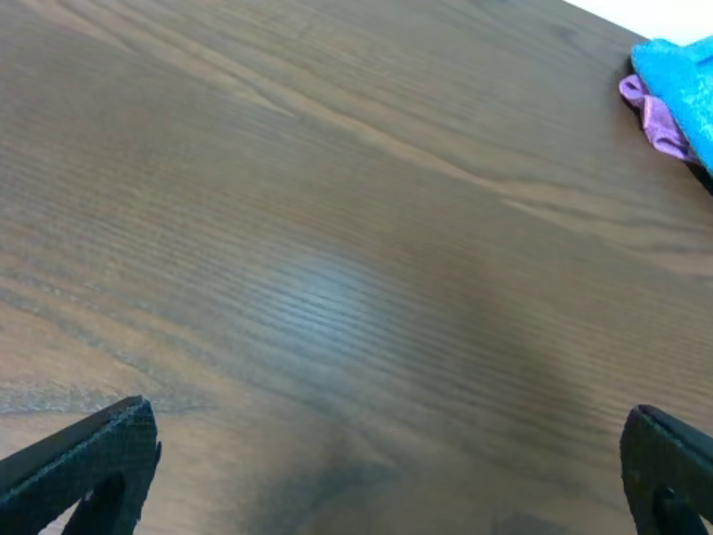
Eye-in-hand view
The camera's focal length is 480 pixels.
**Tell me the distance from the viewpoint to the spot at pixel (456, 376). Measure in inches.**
9.1 inches, roughly.

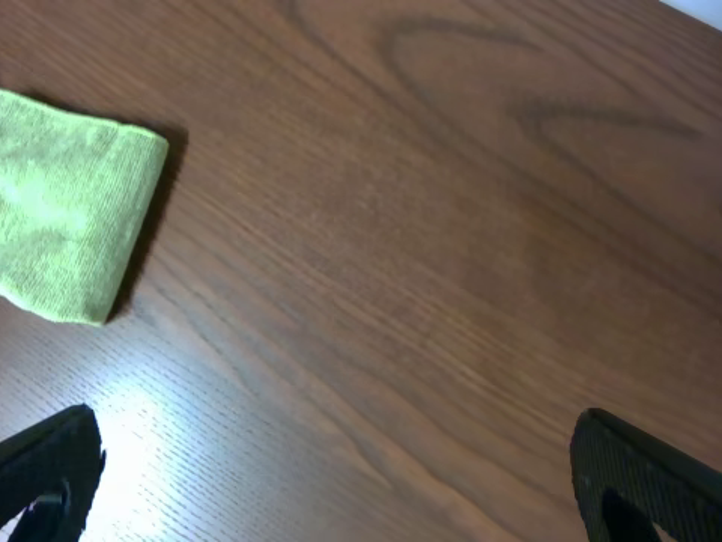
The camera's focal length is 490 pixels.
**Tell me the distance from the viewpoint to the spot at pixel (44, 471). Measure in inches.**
2.9 inches, roughly.

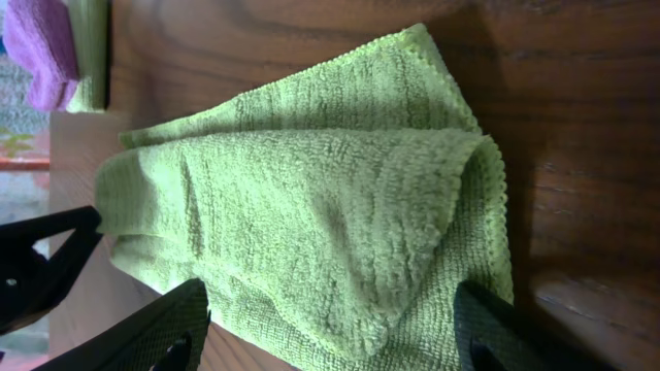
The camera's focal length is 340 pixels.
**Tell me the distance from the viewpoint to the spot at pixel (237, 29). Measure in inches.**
7.2 inches, roughly.

